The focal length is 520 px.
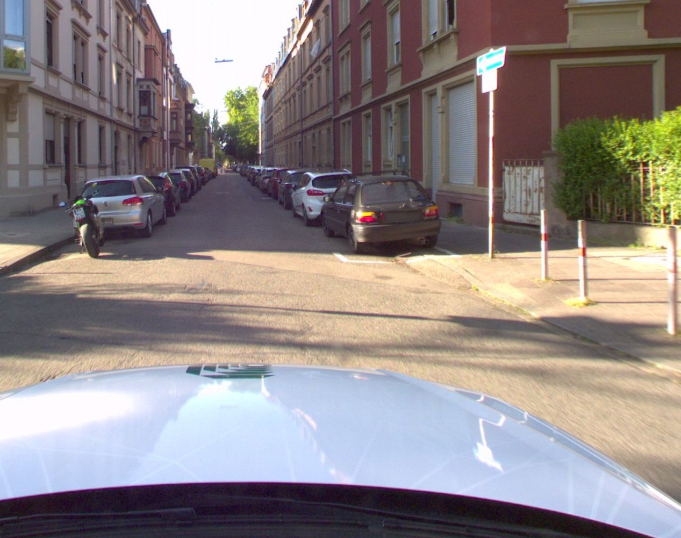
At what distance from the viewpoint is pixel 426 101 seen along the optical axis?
15753 millimetres

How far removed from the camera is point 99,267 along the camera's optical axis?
25.6ft

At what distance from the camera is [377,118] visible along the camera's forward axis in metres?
20.7

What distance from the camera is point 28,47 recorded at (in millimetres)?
12200

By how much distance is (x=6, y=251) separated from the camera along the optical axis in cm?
857

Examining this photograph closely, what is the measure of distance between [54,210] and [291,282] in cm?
1222

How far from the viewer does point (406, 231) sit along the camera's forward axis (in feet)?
31.9

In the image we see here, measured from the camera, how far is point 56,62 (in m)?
16.0

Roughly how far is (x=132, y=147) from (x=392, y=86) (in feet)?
62.8

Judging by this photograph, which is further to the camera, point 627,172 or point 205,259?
point 627,172

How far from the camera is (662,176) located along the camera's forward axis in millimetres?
9881

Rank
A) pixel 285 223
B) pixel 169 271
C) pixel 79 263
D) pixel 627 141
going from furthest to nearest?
1. pixel 285 223
2. pixel 627 141
3. pixel 79 263
4. pixel 169 271

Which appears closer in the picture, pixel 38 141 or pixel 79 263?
pixel 79 263

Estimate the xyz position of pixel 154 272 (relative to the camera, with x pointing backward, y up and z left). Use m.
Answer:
(-7.52, -0.10, 2.77)

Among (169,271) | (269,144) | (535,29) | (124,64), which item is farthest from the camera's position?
(269,144)

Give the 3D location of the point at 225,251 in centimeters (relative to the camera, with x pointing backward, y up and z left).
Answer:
(-945, 28, 212)

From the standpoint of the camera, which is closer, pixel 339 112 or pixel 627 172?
pixel 627 172

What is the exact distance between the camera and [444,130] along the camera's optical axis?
14.7 m

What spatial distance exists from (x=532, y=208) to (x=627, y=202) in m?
1.82

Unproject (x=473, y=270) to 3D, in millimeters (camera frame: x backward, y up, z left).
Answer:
(-8566, 38, -1871)

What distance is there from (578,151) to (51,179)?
49.7 ft

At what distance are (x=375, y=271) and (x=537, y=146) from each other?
6030 millimetres

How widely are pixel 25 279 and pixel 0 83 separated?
8779 millimetres
